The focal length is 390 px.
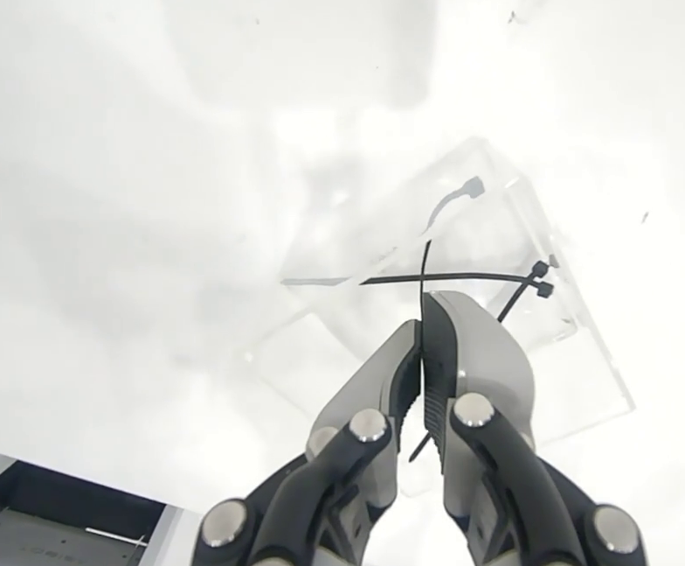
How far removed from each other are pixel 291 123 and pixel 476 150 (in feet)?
0.185

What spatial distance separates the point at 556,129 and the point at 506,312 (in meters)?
0.066

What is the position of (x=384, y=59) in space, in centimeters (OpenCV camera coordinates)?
(1.3, -6.1, 11.2)

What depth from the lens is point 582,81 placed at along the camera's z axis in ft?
0.344

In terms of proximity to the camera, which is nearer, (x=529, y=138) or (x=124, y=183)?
(x=529, y=138)

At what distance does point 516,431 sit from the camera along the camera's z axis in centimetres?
7.6

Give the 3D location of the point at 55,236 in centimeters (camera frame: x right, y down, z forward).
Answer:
(-9.4, -1.4, 15.7)

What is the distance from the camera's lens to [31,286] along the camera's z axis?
17.0cm

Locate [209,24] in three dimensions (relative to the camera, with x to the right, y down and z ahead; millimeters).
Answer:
(-32, -66, 117)

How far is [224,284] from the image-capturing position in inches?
6.20

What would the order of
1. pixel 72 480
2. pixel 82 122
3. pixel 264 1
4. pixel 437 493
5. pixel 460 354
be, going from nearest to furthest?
pixel 460 354 < pixel 264 1 < pixel 82 122 < pixel 437 493 < pixel 72 480

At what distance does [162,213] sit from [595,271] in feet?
0.505

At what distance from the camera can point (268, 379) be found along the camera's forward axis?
0.592 ft

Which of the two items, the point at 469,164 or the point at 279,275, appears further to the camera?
the point at 279,275

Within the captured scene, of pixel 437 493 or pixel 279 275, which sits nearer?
pixel 279 275

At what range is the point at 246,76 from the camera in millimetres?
121

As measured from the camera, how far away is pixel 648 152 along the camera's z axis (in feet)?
0.359

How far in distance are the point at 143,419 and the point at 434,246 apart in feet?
0.535

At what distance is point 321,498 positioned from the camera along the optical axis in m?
0.071

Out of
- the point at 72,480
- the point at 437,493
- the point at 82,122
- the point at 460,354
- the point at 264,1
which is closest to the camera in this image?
the point at 460,354

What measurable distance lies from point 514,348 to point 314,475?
0.056 meters

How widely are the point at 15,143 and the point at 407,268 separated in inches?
4.87

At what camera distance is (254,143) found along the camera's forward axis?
5.11 inches
